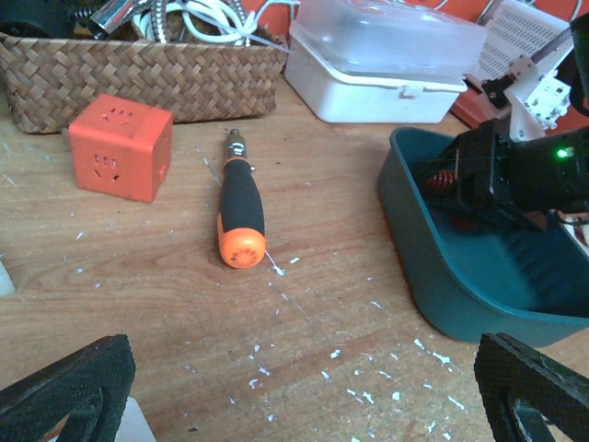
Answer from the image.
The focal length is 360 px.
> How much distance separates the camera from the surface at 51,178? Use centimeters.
Looks like 29.0 centimeters.
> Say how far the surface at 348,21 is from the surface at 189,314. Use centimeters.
Around 37.3 centimeters, point to point.
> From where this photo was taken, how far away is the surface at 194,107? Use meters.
Close to 0.376 meters.
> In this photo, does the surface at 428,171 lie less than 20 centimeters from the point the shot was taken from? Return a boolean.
false
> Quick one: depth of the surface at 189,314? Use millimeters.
It's 244 millimeters away.
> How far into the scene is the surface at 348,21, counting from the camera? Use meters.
The camera is 0.420 meters from the surface at 348,21.
